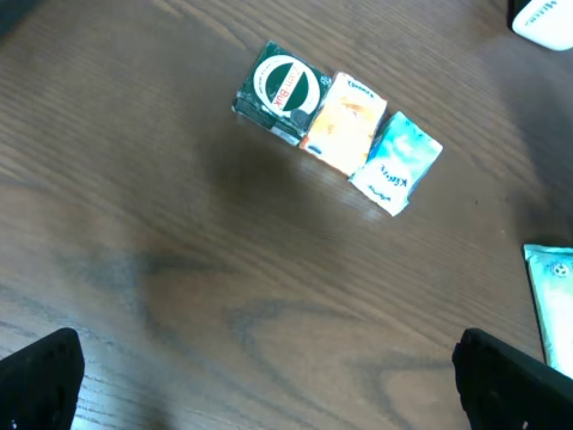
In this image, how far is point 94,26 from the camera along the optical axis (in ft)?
0.951

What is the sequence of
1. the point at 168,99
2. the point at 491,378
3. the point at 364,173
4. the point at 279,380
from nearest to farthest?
the point at 491,378
the point at 279,380
the point at 168,99
the point at 364,173

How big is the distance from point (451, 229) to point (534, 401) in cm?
30.9

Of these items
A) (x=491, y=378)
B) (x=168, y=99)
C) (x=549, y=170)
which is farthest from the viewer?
(x=549, y=170)

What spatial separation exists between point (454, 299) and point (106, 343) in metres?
0.278

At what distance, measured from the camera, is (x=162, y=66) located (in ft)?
0.986

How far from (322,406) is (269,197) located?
159 millimetres

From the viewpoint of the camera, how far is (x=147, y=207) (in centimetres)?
27.1

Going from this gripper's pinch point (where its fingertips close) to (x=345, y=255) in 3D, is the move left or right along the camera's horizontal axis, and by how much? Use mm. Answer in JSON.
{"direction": "right", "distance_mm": 53}

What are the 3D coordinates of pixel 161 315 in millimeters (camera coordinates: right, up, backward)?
(-85, -68, -257)

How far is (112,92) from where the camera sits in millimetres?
282

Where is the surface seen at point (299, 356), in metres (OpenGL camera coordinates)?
(0.009, -0.103, -0.283)

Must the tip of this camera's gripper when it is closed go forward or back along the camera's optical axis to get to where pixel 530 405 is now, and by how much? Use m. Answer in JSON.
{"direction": "back", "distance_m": 0.026}

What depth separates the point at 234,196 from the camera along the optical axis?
0.967ft

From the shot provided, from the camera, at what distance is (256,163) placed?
30.8 centimetres

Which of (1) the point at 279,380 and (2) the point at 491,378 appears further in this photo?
(1) the point at 279,380

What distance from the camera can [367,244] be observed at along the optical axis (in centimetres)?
32.5

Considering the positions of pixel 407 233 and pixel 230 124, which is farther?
pixel 407 233

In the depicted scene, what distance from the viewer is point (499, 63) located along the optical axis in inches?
17.23

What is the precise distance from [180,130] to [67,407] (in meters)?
0.234

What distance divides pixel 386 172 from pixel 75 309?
249mm

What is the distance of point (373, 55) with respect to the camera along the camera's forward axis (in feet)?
1.240

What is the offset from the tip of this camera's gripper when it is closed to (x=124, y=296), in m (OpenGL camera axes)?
(-0.102, -0.021, -0.157)

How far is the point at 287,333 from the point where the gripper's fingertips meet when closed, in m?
0.196

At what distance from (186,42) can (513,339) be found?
380mm

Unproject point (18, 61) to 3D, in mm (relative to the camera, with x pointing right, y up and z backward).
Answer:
(-191, 110, -264)
